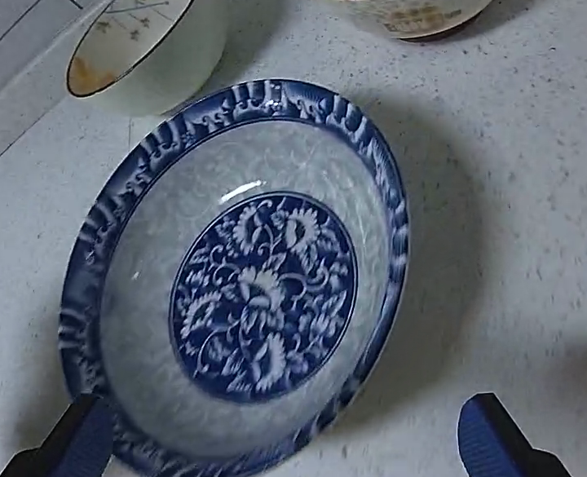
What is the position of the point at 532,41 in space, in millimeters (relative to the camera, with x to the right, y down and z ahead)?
(95, -79, 171)

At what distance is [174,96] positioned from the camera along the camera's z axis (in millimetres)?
259

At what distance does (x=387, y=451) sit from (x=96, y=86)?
0.251 metres

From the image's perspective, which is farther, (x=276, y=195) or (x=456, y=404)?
(x=276, y=195)

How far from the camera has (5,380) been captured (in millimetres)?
275

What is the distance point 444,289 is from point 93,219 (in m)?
0.149

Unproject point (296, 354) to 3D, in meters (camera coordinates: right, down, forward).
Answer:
(0.001, 0.041, 0.173)

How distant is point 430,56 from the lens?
0.195 meters

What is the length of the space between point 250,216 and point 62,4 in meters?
0.285

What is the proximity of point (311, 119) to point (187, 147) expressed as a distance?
62 millimetres

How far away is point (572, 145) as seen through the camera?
0.150m

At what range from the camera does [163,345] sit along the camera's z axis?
0.202 m

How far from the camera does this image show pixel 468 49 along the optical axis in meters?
0.186

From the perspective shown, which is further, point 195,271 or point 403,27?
point 195,271

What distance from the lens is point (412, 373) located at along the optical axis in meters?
0.151

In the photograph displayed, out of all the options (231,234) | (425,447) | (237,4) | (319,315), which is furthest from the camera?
(237,4)

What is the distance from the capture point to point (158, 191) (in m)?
0.217

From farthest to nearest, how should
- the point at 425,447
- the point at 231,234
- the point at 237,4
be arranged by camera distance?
the point at 237,4
the point at 231,234
the point at 425,447

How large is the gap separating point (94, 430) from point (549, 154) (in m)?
0.157

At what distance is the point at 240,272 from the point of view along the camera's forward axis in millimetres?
198

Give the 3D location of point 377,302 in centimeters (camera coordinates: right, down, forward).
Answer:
(2.6, 2.0, 15.4)

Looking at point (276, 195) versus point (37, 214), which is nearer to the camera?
point (276, 195)
